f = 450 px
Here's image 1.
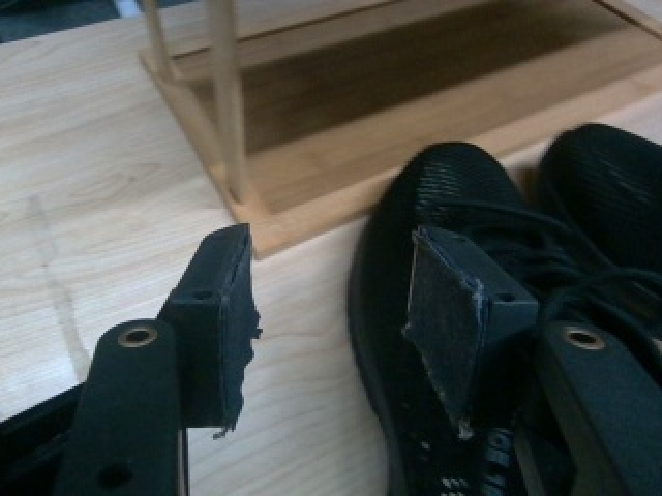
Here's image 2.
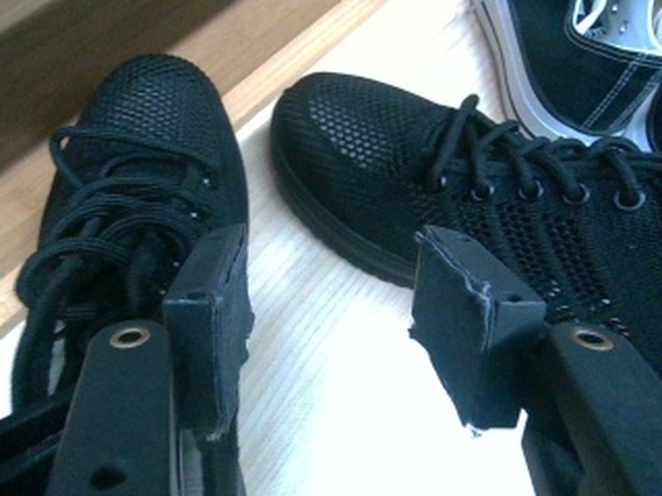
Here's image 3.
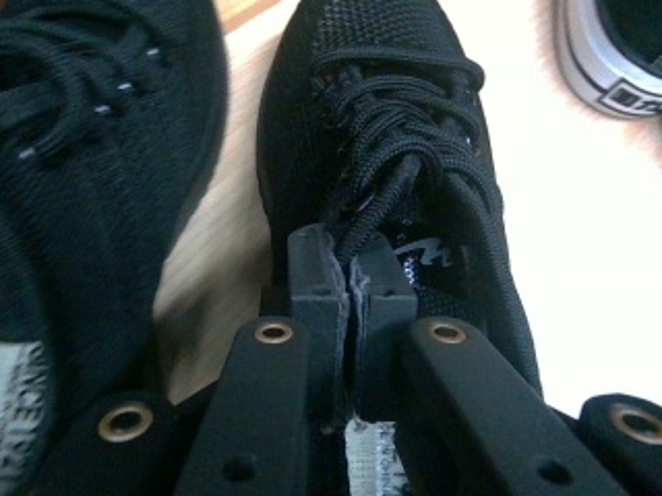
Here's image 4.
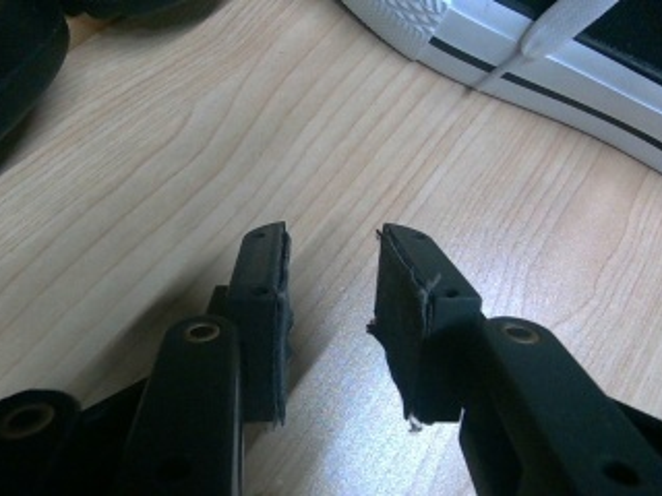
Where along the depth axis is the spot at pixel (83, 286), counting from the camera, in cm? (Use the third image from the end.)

Depth: 11.4 cm.

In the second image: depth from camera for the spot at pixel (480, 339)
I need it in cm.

Around 7.9 cm.

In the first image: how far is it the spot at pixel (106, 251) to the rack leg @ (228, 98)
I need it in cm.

Approximately 12.2 cm.

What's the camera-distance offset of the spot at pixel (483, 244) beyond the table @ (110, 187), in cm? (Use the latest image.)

Roughly 2.2 cm farther from the camera.

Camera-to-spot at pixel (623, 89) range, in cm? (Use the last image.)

15.8 cm or so.

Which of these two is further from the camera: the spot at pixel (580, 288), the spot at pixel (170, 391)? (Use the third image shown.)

The spot at pixel (580, 288) sits farther back.

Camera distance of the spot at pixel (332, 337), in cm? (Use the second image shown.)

23.8 cm, roughly.

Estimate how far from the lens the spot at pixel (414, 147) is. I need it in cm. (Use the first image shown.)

It's roughly 33.0 cm from the lens.

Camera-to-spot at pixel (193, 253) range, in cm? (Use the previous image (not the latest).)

Maybe 19.6 cm.

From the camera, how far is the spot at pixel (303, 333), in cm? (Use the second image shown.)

Approximately 23.6 cm.

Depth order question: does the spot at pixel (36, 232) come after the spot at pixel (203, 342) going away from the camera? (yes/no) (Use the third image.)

No

